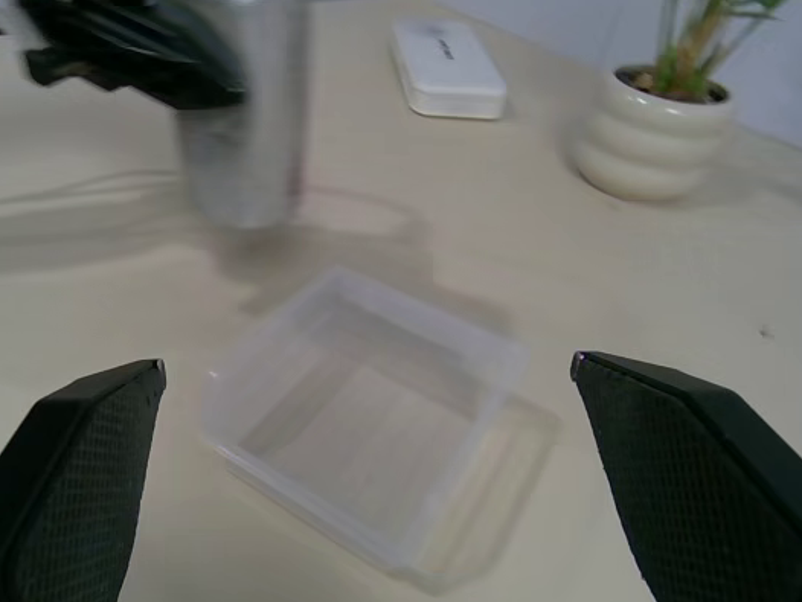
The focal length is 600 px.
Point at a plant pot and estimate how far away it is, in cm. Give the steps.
Position in the image: (645, 147)
Edge pixels: (594, 106), (710, 162)
Size in pixels = √((710 - 594)² + (162 - 106)²) = 129 px
Actual size ≈ 9.8 cm
Depth = focal length × actual size / size in pixels = 600 × 9.8 / 129 = 45.6 cm
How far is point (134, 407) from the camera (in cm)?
9.0
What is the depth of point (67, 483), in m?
0.066
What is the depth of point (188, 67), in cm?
23.5
